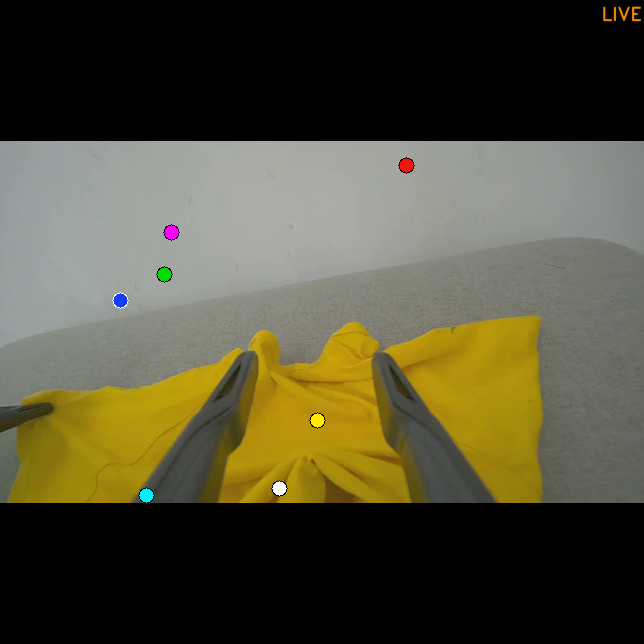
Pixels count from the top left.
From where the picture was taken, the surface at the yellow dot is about 22.0 cm away.
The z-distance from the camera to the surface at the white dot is 18.0 cm.
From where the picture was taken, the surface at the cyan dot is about 5.9 cm away.
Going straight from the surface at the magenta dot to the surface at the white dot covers 50.2 cm.
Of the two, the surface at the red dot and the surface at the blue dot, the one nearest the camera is the surface at the red dot.
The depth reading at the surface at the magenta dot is 53.2 cm.
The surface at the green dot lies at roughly 59.1 cm from the camera.
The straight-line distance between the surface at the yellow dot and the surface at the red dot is 40.8 cm.
